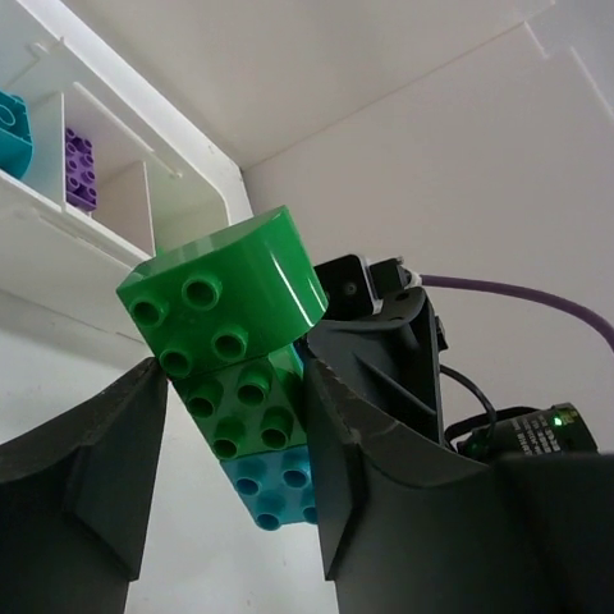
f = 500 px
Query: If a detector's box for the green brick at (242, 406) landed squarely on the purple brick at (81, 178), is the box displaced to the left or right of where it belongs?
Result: Left.
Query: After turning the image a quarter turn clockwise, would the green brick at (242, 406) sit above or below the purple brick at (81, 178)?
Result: Below.
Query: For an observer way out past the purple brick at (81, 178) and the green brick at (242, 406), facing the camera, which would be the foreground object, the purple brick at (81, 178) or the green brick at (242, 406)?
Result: The purple brick.
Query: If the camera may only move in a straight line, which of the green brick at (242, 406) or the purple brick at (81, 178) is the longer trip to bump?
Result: The purple brick.
